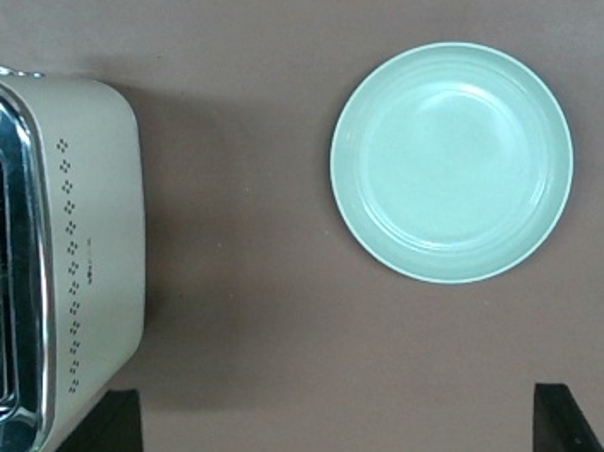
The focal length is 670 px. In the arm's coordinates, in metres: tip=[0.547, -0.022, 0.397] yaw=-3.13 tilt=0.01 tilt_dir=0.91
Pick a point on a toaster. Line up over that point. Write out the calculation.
Toaster: pixel (89, 230)
Where the gripper would land: (375, 179)
Error right in the image ≈ -0.191 m
Error up in the image ≈ -0.015 m
Image right, in the arm's axes = (cos(yaw), sin(yaw)) = (cos(-3.13), sin(-3.13)) = (-1.000, -0.012)
Image up, in the arm's axes = (-sin(yaw), cos(yaw)) = (0.012, -1.000)
Move = error right × image right + error up × image up = -0.191 × (-1.000, -0.012) + (-0.015) × (0.012, -1.000) = (0.191, 0.017) m
Goal = tip + move = (0.547, -0.022) + (0.191, 0.017) = (0.738, -0.005) m
Distance to move = √(0.191² + 0.017²) = 0.192 m
Lined up already (within 0.02 m)? 0.192 ≥ 0.02, so no
